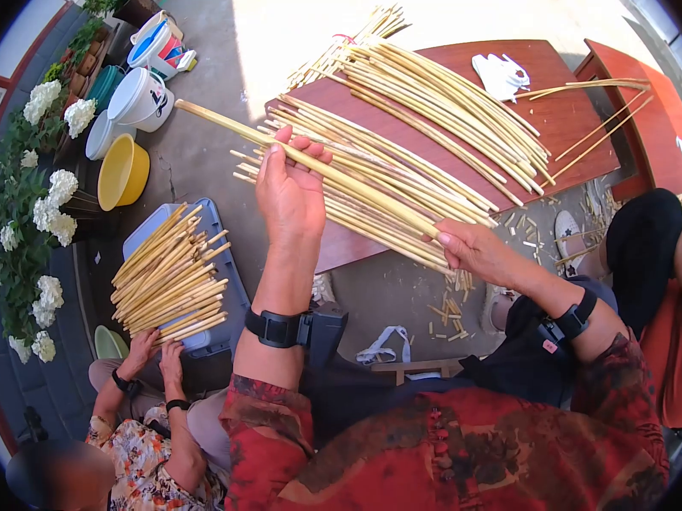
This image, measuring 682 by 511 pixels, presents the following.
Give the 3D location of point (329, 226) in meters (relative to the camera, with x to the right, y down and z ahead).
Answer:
(-0.024, -0.058, 0.535)

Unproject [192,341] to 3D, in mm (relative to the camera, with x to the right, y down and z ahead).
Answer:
(-416, 242, 621)

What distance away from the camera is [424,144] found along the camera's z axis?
49.4cm

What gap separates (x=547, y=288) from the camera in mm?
229

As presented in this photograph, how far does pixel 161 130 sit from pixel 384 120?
1.040 metres

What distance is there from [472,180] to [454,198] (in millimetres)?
63

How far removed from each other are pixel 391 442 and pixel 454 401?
0.116 metres

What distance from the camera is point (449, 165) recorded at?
0.483 meters

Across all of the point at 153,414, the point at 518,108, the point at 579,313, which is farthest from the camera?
the point at 153,414

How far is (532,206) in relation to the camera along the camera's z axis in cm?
61.7

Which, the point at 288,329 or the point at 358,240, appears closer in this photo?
the point at 288,329

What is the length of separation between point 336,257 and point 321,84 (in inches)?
16.68

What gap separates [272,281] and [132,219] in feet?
3.917

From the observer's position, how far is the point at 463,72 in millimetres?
466

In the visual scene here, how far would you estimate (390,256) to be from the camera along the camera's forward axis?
706 mm

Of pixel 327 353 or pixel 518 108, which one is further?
pixel 518 108

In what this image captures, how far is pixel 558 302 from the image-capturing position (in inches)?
8.67

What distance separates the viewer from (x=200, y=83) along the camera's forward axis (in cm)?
85.0

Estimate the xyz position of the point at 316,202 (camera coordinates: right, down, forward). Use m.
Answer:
(-0.025, -0.055, 0.272)

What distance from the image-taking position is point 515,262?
24.7 centimetres

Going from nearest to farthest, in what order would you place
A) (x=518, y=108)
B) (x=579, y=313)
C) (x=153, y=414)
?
(x=579, y=313) < (x=518, y=108) < (x=153, y=414)

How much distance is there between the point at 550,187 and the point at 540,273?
13.64 inches
